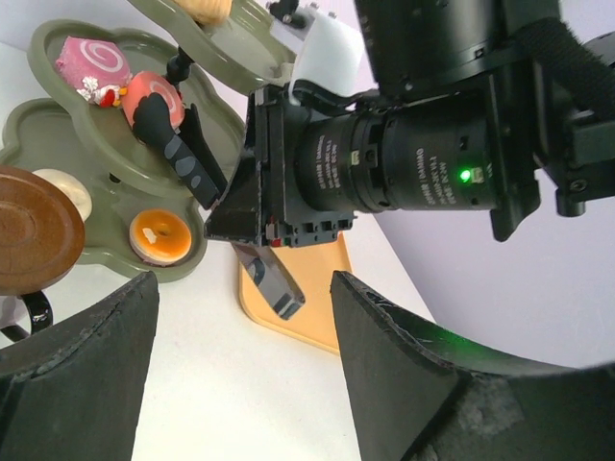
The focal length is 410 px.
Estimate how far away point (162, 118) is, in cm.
35.1
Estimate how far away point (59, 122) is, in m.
0.510
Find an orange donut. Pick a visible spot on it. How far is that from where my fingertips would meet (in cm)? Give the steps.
Where the fingertips would meet: at (244, 281), depth ≈ 14.9 cm
Orange donut: at (160, 237), depth ≈ 45.6 cm
Forward = object depth - fingertip depth = 45.6 - 14.9 = 30.7 cm
Right of the fingertips ≈ -9.6 cm
Down from the fingertips ≈ -1.1 cm
Distance = √(forward² + right² + down²) = √(30.7² + (-9.6)² + (-1.1)²) = 32.2 cm
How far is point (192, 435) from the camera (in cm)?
37.0
